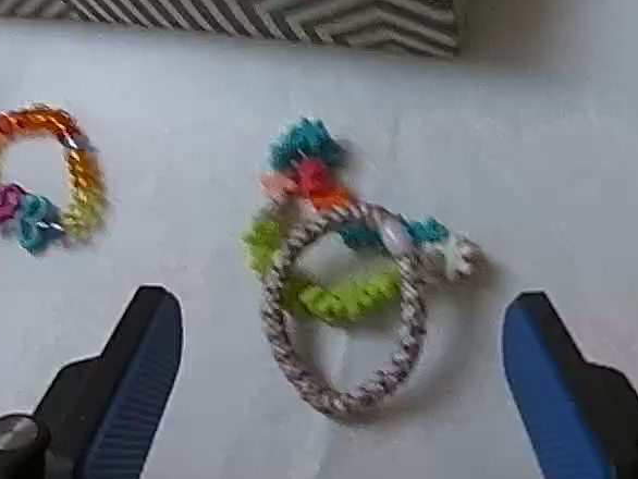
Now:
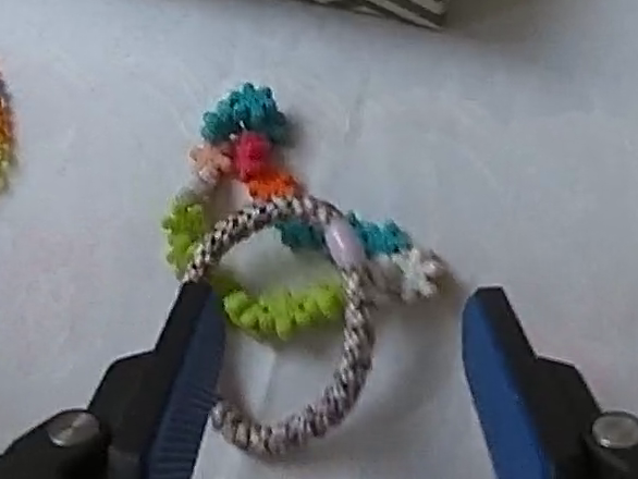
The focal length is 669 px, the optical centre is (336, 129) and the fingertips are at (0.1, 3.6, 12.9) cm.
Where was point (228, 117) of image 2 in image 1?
[289, 147]
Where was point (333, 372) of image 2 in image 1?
[396, 339]
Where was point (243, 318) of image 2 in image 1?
[318, 307]
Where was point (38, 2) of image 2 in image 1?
[107, 66]
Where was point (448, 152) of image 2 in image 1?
[473, 160]
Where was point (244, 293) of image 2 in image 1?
[318, 287]
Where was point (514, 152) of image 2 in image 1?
[528, 155]
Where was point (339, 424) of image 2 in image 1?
[405, 381]
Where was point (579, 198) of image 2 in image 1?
[585, 188]
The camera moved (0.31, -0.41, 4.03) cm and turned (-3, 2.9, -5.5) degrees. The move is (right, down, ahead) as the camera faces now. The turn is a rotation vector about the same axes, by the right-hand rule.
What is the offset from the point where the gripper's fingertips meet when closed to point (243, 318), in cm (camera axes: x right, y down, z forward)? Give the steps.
Match in image 1: (318, 307)
Lens distortion: small
Corrected for the turn = (318, 307) rotated by (3, -2.9, 5.5) degrees = (269, 266)
Disparity in y = 266 - 318 = -52 px
Pixels from centre = 266 - 129 = 137 px
Depth = (focal length × move down - pixels from centre × move ahead) / disparity = (669 × (-0.41) - 137 × 4.03) / (-52) = (-274.29 - 552.11) / (-52) = -826.4 / (-52) = 15.9 cm
Right of the camera ≈ -2.3 cm
Down from the camera ≈ 4.7 cm
Offset = (right, down, depth) - fingertips = (-2.3, 4.7, 15.9) - (0.1, 3.6, 12.9) = (-2.4, 1.1, 3.0) cm
If I closed now, would that point be between the fingertips? no
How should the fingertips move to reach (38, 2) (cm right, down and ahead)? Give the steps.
Match in image 1: (107, 66)
Lens distortion: too large to triangulate
Estimated depth ≈ 23.7 cm
Right of the camera ≈ -11.5 cm
Down from the camera ≈ -4.9 cm
Offset = (right, down, depth) - fingertips = (-11.5, -4.9, 23.7) - (0.1, 3.6, 12.9) = (-11.6, -8.5, 10.8) cm
If I closed now, would that point be between the fingertips? no
